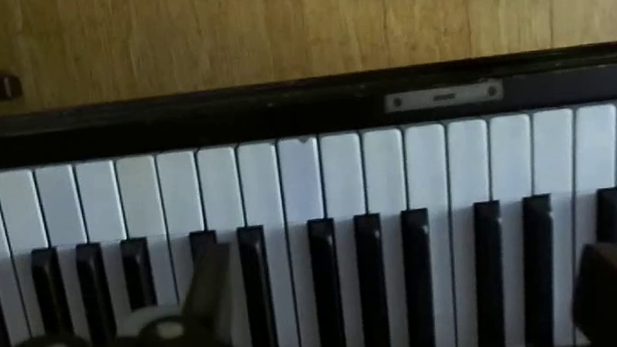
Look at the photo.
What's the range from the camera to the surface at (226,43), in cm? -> 108.2 cm
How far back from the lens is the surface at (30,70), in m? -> 1.081 m
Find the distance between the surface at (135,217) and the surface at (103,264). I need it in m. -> 0.036 m
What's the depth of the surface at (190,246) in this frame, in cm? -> 37.1 cm
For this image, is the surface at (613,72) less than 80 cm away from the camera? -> yes
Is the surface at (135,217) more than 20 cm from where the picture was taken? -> yes
